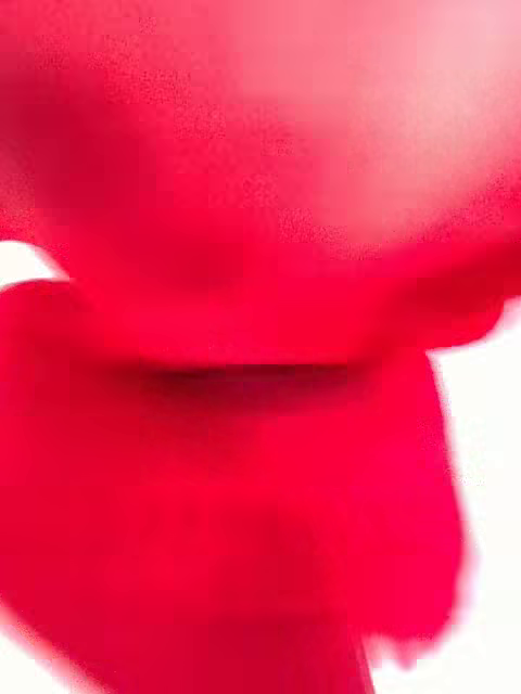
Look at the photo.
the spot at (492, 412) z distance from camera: 83 millimeters
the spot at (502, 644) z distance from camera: 102 millimeters
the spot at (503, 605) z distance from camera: 98 millimeters
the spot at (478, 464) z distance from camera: 87 millimeters
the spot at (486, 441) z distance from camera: 85 millimeters
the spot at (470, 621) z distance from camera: 100 millimeters
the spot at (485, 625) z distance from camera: 100 millimeters
